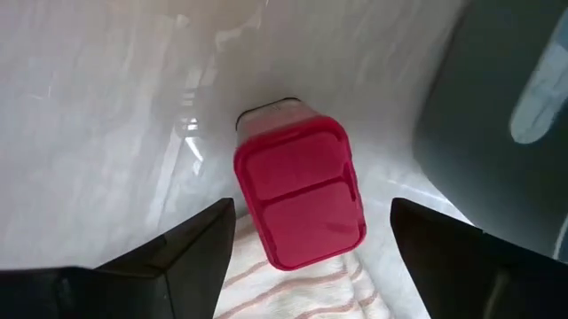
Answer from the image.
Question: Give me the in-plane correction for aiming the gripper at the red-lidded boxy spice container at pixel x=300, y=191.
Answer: left by 0.6 centimeters; up by 0.4 centimeters

